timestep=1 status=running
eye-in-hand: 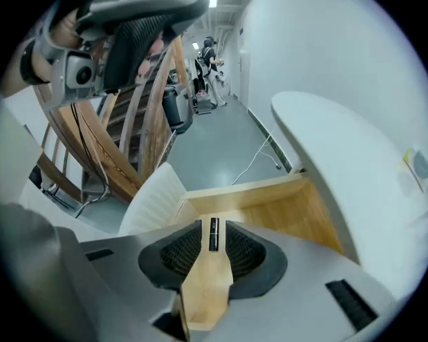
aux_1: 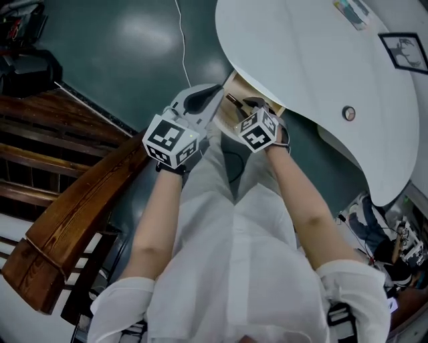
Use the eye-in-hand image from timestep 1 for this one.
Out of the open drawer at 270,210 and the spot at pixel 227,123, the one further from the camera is the spot at pixel 227,123.
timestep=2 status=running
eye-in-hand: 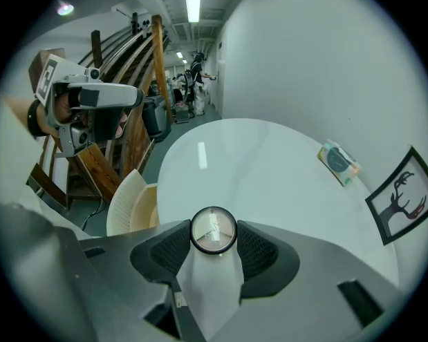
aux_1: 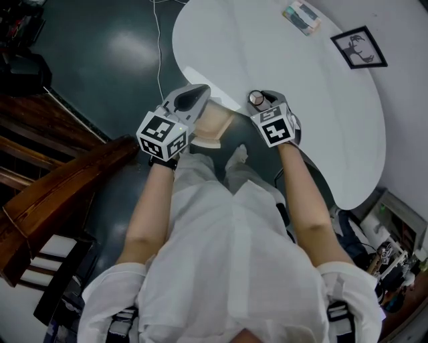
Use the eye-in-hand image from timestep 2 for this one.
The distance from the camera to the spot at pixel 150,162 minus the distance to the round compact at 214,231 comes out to 123.4 centimeters.
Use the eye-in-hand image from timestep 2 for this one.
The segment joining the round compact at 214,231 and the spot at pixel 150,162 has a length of 153.5 centimeters.
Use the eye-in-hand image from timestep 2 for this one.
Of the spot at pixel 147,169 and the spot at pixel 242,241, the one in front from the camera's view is the spot at pixel 242,241.
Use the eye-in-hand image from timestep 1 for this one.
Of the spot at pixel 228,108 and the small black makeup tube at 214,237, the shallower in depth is the small black makeup tube at 214,237.
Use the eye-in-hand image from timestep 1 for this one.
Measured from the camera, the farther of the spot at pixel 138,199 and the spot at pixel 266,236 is the spot at pixel 138,199.
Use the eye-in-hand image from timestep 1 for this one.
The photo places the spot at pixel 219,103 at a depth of 235.1 centimeters.
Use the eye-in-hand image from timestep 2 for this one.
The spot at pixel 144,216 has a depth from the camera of 30.2 centimeters.
